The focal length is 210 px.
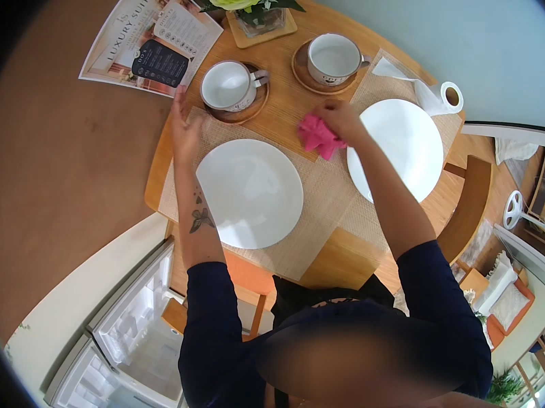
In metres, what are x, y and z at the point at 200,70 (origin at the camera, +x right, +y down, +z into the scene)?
(-0.181, -0.322, 0.410)

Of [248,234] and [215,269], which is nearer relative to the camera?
[215,269]

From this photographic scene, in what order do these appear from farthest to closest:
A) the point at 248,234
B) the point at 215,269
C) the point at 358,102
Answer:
the point at 248,234 → the point at 358,102 → the point at 215,269

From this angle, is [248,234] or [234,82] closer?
[234,82]

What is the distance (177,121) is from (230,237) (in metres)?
0.31

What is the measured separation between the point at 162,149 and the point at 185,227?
10.41 inches

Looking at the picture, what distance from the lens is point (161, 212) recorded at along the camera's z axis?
530 mm

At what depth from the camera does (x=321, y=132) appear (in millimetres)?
343

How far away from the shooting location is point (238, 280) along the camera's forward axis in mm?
975

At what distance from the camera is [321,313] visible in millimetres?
269

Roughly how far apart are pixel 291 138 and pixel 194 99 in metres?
0.25

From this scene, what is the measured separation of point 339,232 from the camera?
0.49 meters

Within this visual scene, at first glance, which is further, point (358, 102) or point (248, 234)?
point (248, 234)

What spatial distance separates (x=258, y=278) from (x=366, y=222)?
25.37 inches

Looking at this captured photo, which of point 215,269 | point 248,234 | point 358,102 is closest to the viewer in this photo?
point 215,269

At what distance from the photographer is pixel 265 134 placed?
44.4 cm

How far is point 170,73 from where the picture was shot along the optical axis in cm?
34.9

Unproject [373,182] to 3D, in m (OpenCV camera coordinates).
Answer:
(0.165, -0.037, 0.314)

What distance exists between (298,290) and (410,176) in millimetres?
429

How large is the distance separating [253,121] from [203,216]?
0.757 ft

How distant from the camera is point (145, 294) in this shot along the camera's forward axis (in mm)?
1090

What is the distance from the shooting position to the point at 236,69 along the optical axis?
1.281 ft

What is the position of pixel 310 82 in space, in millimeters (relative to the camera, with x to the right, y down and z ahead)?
(77, -263, 390)
